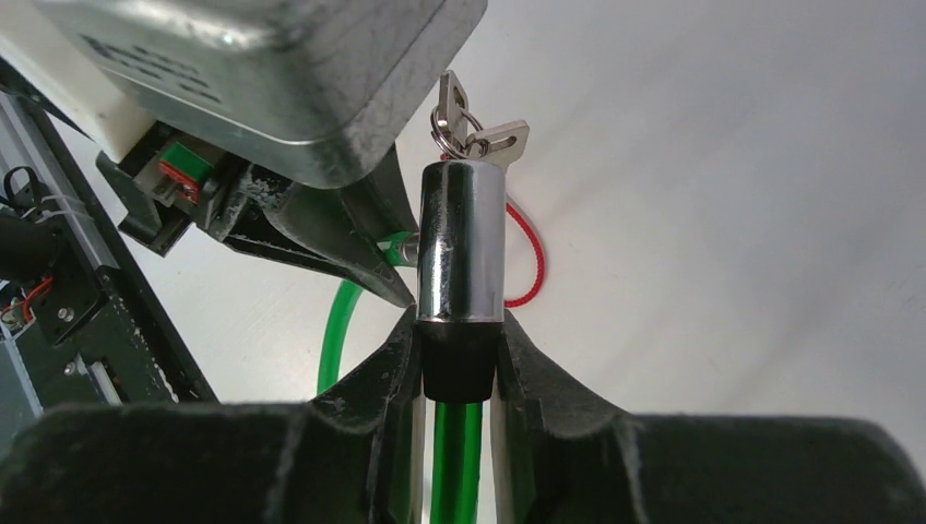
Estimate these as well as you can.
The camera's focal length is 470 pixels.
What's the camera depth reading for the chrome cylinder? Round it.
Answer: Roughly 0.11 m.
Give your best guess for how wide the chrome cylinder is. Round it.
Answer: Roughly 0.02 m.
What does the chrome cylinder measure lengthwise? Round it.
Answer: Roughly 0.04 m.
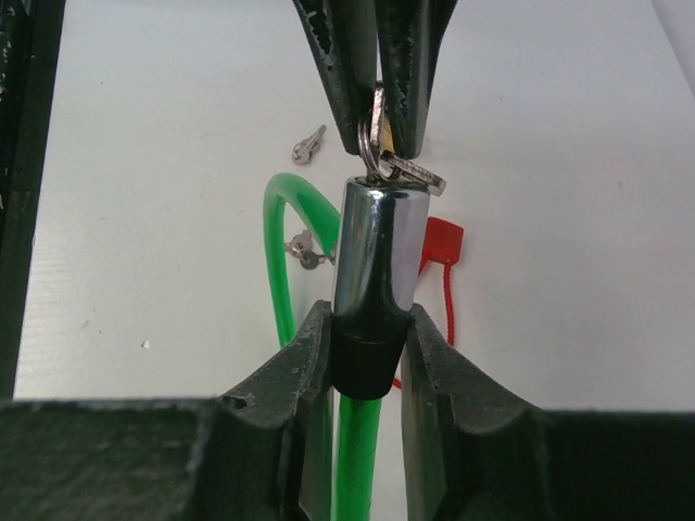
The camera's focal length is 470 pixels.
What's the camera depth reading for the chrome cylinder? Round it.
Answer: Roughly 0.11 m.
